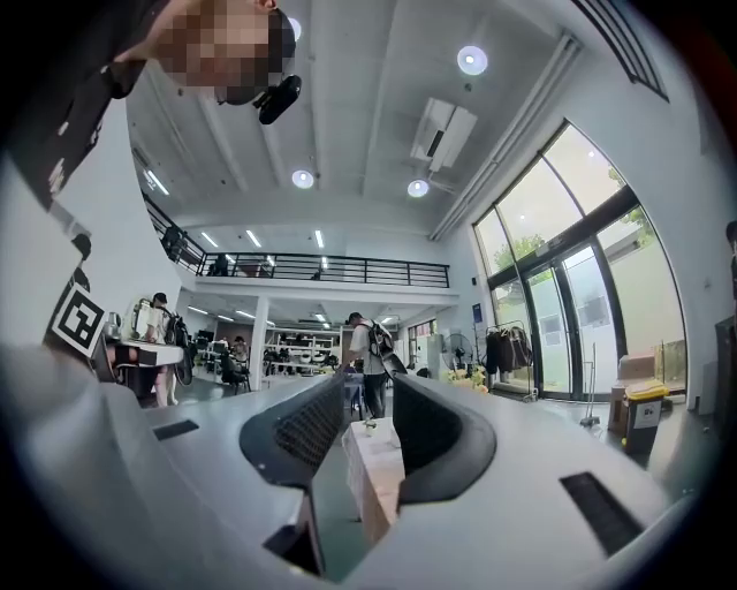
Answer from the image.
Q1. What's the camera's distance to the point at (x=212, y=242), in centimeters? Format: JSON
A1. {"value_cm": 621.9}

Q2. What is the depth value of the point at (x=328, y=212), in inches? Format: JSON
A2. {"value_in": 200.6}

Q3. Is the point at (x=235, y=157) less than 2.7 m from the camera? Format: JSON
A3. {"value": false}

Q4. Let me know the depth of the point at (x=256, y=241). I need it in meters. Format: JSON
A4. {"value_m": 6.400}

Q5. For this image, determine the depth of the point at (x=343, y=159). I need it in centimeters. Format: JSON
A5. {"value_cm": 420.4}

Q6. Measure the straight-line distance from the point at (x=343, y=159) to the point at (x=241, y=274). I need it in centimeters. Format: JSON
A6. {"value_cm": 445.3}

